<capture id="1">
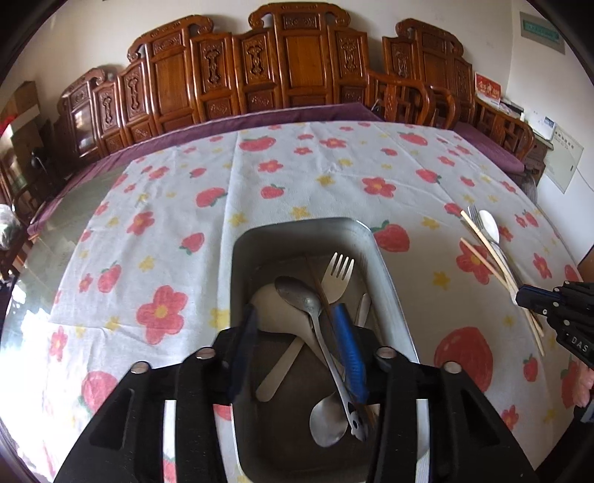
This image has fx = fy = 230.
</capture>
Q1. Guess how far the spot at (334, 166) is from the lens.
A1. 371 mm

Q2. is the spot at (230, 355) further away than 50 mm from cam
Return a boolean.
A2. true

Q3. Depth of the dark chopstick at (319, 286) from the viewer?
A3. 215 mm

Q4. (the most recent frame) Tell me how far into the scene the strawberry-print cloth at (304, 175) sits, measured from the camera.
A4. 357 mm

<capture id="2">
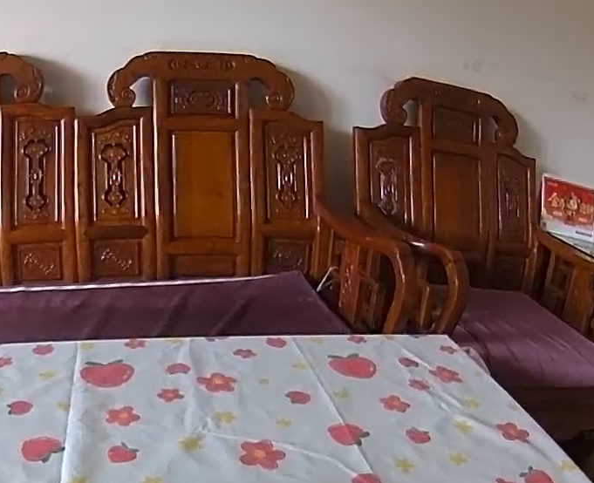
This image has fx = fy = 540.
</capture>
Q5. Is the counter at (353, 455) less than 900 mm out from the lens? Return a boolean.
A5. true

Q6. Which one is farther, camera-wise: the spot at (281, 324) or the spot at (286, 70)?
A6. the spot at (286, 70)

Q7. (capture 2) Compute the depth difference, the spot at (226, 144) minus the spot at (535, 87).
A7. -298 mm

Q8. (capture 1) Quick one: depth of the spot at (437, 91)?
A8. 587 mm

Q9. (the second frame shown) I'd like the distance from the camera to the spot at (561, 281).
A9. 1645 mm

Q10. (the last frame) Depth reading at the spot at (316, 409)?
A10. 707 mm

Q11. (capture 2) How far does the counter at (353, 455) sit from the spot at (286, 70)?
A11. 1245 mm

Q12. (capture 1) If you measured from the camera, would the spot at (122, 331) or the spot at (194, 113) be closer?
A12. the spot at (122, 331)

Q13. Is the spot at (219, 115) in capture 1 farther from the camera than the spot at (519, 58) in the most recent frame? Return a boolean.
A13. false

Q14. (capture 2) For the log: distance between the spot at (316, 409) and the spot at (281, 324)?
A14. 533 mm

